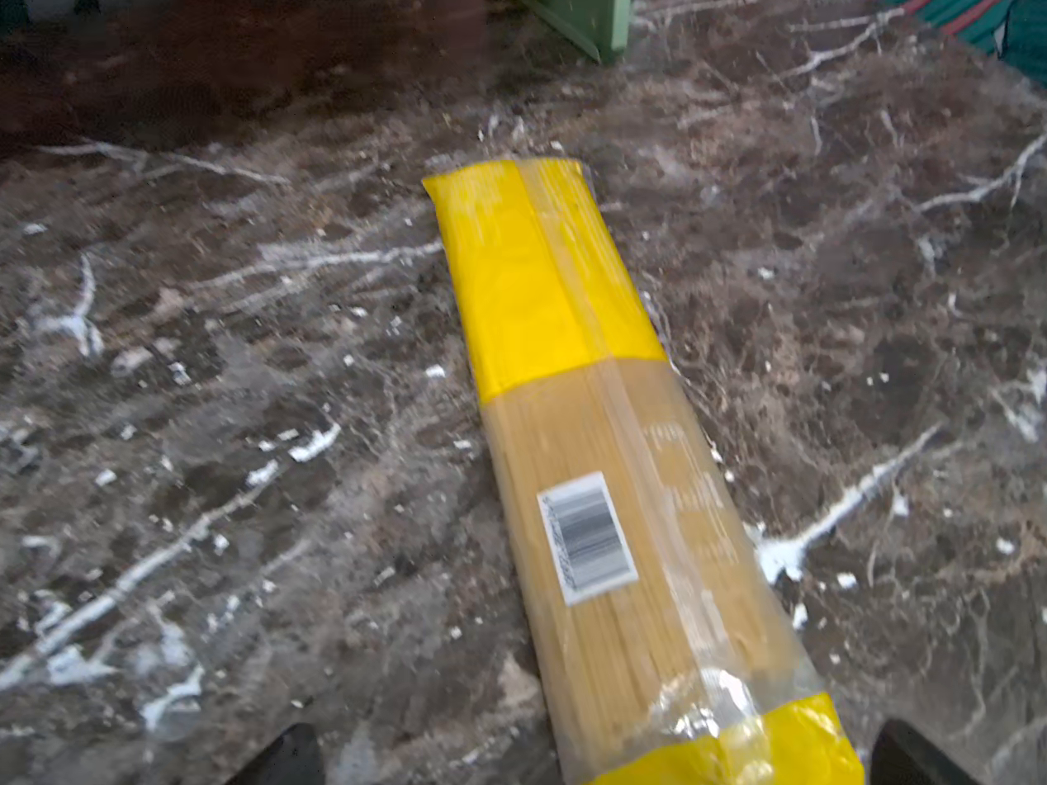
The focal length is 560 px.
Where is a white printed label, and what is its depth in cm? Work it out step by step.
Position in the image: (594, 562)
Edge pixels: (565, 483), (602, 592)
Apparent size = sqrt((602 - 565)^2 + (592 - 483)^2) = 115 px
True size ≈ 3.7 cm
Distance = focal length * true size / apparent size = 560 * 3.7 / 115 = 18.0 cm
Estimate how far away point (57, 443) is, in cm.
22.9
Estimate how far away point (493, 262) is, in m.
0.26
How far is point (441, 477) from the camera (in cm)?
22.6
